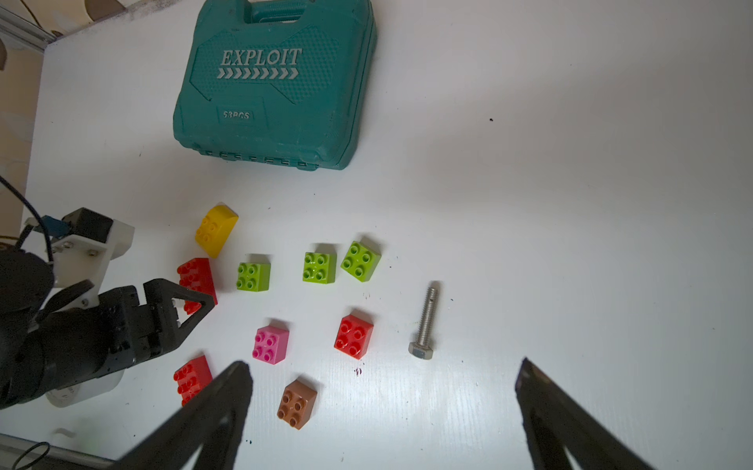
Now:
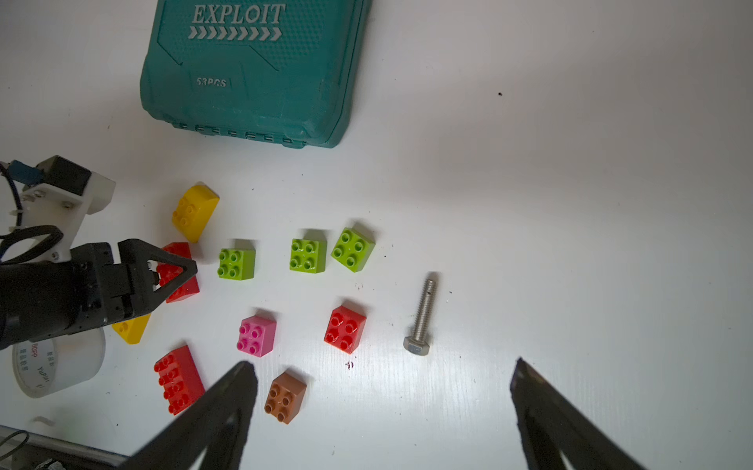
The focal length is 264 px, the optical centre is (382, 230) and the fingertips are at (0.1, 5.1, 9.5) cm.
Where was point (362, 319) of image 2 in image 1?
[369, 326]
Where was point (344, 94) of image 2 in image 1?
[352, 123]
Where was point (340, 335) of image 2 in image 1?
[349, 342]
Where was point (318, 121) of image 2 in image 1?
[330, 146]
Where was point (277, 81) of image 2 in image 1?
[293, 113]
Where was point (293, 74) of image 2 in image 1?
[308, 106]
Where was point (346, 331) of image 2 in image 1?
[355, 337]
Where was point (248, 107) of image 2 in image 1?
[268, 135]
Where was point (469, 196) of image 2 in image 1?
[467, 209]
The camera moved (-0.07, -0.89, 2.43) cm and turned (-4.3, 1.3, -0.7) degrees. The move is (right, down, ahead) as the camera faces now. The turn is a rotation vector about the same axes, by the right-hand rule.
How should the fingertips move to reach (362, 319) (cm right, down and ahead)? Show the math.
In image 1: (369, 326)
Lens distortion: small
Without the rotation = (369, 326) rotated by (4.3, -1.3, 0.7) degrees = (362, 304)
Parallax in y = 304 - 319 = -15 px
Pixels from centre = 304 - 230 = 74 px
Depth = (focal length * move down - pixels from centre * move ahead) / parallax = (264 * (-0.89) - 74 * 2.43) / (-15) = (-234.96 - 179.82) / (-15) = -414.78 / (-15) = 27.7 cm
Right of the camera ≈ -2.1 cm
Down from the camera ≈ 8.7 cm
From the fingertips = (right, down, depth) - fingertips = (-2.1, 8.7, 27.7) - (0.1, 5.1, 9.5) = (-2.2, 3.6, 18.2) cm
Between the fingers? no
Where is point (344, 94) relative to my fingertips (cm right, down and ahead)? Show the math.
In image 1: (352, 123)
Lens distortion: small
Without the rotation = (352, 123) rotated by (4.3, -1.3, 0.7) degrees = (346, 98)
Parallax in y = 98 - 94 = 4 px, too small to triangulate
Depth by eye ≈ 26.9 cm
Right of the camera ≈ -3.9 cm
Down from the camera ≈ -13.0 cm
From the fingertips = (right, down, depth) - fingertips = (-3.9, -13.0, 26.9) - (0.1, 5.1, 9.5) = (-4.0, -18.1, 17.4) cm
Between the fingers? no
